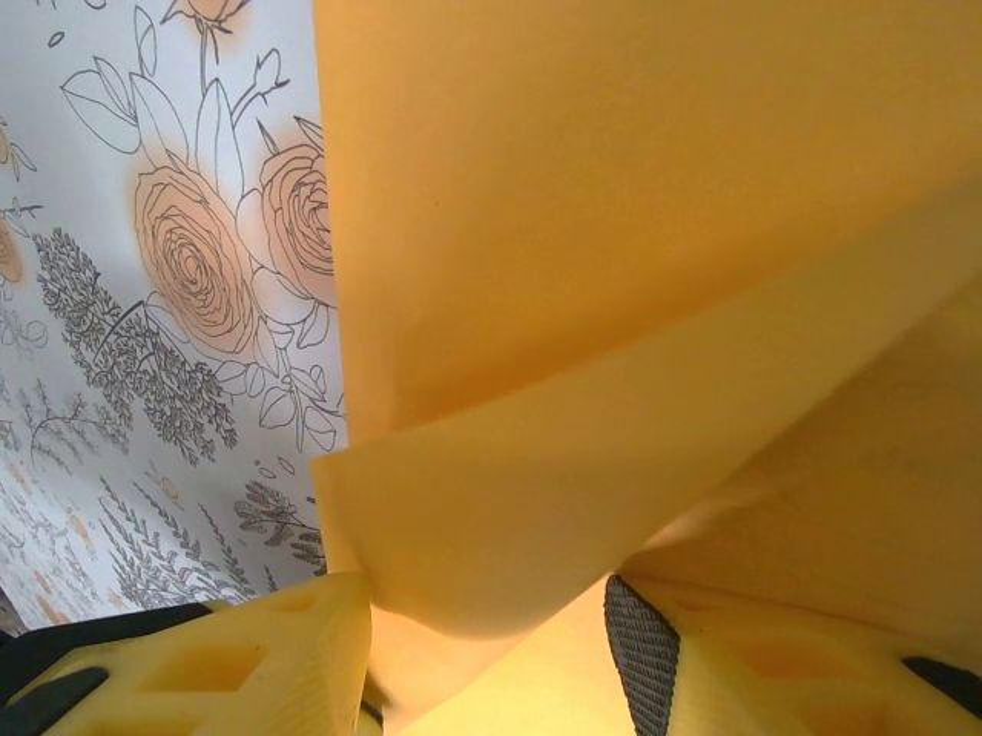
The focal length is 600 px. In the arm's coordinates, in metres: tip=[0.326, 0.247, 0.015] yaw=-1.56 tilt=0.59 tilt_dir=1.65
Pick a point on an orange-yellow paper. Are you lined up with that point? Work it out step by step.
Orange-yellow paper: at (632, 226)
Going straight down, the gripper lands at: (503, 595)
Error right in the picture ≈ 0.013 m
Error up in the picture ≈ 0.058 m
Picture right, in the arm's axes = (cos(yaw), sin(yaw)) = (cos(-1.56), sin(-1.56)) = (0.011, -1.000)
Picture up, in the arm's axes = (-sin(yaw), cos(yaw)) = (1.000, 0.011)
Move = error right × picture right + error up × picture up = 0.013 × (0.011, -1.000) + 0.058 × (1.000, 0.011) = (0.058, -0.012) m
Goal = tip + move = (0.326, 0.247) + (0.058, -0.012) = (0.384, 0.235) m
Length of the move = √(0.058² + (-0.012)²) = 0.059 m
Lined up (within 0.02 m)? 0.059 ≥ 0.02, so no
